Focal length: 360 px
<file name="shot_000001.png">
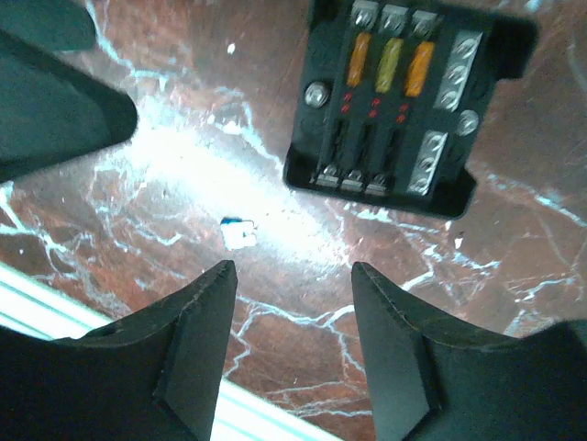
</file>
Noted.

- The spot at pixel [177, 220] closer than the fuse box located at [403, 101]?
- No
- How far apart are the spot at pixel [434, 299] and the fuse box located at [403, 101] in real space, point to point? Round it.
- 0.13m
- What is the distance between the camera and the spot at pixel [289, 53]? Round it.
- 0.17m
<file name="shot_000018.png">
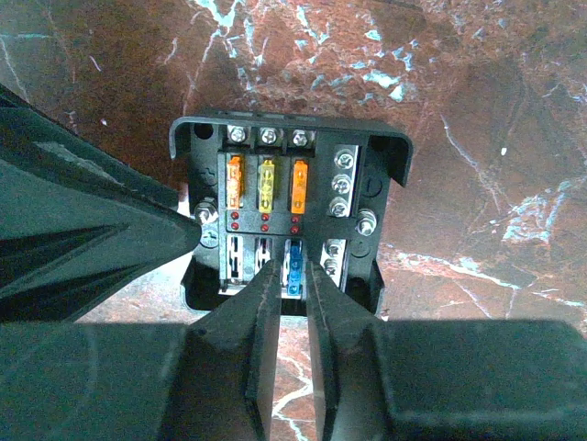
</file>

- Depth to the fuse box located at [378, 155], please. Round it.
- 0.15m
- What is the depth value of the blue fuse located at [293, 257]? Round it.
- 0.15m
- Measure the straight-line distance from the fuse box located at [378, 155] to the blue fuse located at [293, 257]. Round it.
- 0.06m
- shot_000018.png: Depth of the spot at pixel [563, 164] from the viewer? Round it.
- 0.16m
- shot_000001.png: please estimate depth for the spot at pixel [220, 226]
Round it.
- 0.22m
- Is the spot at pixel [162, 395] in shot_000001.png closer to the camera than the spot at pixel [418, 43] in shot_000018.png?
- Yes
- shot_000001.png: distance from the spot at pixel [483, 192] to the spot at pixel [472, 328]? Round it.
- 0.14m
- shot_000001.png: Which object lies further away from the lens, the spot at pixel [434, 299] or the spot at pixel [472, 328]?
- The spot at pixel [434, 299]
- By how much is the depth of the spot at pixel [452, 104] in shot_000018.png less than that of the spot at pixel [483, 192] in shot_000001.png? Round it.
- 0.04m
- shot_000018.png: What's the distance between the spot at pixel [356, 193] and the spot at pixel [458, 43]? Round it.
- 0.07m
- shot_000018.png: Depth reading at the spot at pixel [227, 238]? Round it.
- 0.15m
